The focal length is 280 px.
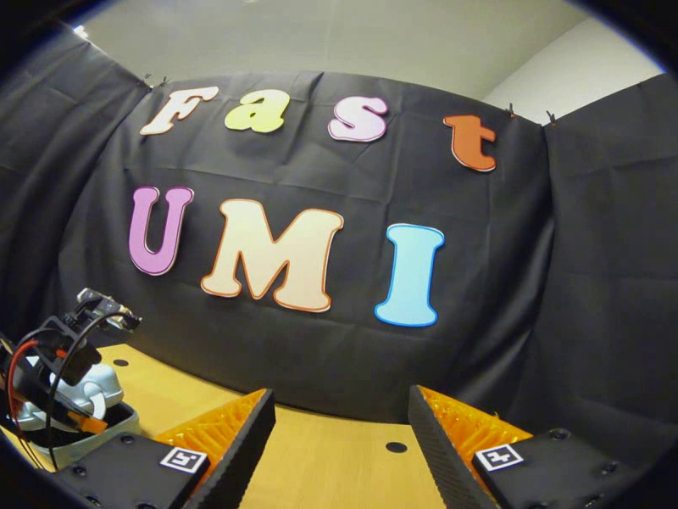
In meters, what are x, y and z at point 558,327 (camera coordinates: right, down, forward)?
(0.685, 0.242, 0.616)

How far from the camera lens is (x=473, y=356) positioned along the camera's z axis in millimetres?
700

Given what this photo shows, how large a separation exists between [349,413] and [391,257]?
510 mm

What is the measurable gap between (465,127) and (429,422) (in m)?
1.048

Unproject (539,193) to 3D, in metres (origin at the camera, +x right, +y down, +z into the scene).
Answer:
(0.721, -0.265, 0.769)

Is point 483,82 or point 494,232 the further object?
point 483,82

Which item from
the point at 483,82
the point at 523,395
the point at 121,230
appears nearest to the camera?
the point at 523,395

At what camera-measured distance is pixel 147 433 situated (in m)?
0.341

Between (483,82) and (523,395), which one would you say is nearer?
(523,395)

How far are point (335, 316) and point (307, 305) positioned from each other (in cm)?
7.8

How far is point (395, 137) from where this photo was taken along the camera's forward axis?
2.660 feet

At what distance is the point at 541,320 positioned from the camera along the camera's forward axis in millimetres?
695

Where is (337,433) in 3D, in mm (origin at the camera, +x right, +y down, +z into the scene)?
(-6, 505, 542)

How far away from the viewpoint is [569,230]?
0.664 m

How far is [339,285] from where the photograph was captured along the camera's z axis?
703mm

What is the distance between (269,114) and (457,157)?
666 mm

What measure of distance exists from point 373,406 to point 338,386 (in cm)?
12.3

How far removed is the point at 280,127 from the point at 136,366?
0.998 metres

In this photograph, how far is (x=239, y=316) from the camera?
2.225ft

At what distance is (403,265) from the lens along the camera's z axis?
2.353 ft

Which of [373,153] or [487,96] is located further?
[487,96]

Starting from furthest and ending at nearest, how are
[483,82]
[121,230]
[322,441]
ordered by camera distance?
1. [483,82]
2. [121,230]
3. [322,441]

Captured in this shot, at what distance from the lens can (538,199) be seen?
76.4 cm
